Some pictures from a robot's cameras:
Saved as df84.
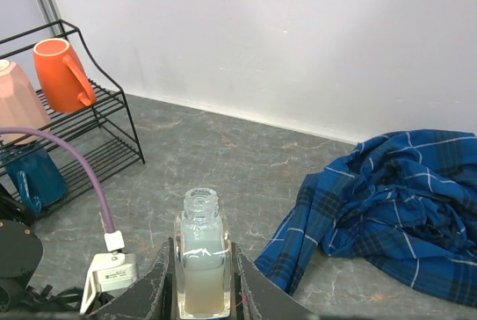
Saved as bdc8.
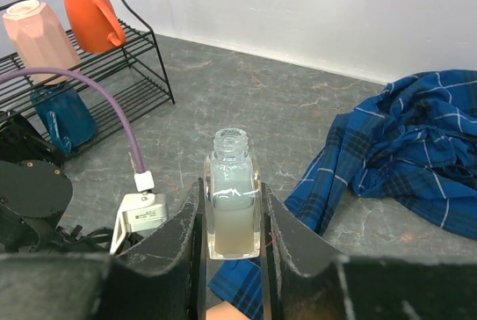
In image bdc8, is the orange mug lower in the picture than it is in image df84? No
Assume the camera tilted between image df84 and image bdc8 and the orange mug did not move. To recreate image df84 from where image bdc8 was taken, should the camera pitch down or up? Up
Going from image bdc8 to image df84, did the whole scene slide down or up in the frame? Down
